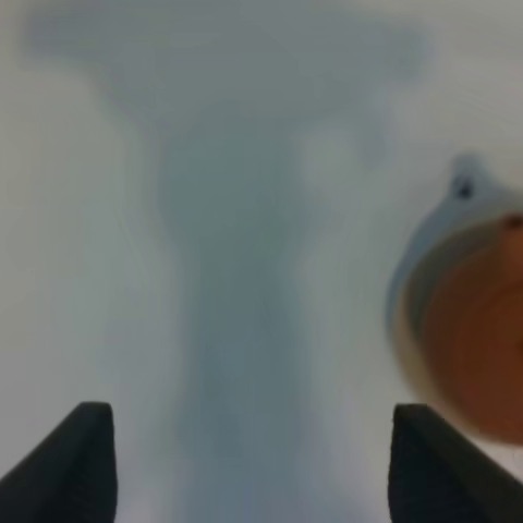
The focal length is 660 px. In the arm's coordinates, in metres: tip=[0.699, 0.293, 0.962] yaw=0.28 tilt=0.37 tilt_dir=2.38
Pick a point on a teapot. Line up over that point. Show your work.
Teapot: pixel (508, 349)
Going straight down, the gripper lands at: (326, 288)
Offset right in the image ≈ 0.072 m
Offset up in the image ≈ -0.013 m
Image right, in the arm's axes = (cos(yaw), sin(yaw)) = (cos(0.28), sin(0.28)) = (0.961, 0.276)
Image up, in the arm's axes = (-sin(yaw), cos(yaw)) = (-0.276, 0.961)
Move = offset right · image right + offset up · image up = 0.072 · (0.961, 0.276) + (-0.013) · (-0.276, 0.961) = (0.073, 0.007) m
Goal = tip + move = (0.699, 0.293) + (0.073, 0.007) = (0.772, 0.300) m
Distance to move = √(0.073² + 0.007²) = 0.073 m
Lined up to begin with (within 0.02 m)? 0.073 ≥ 0.02, so no
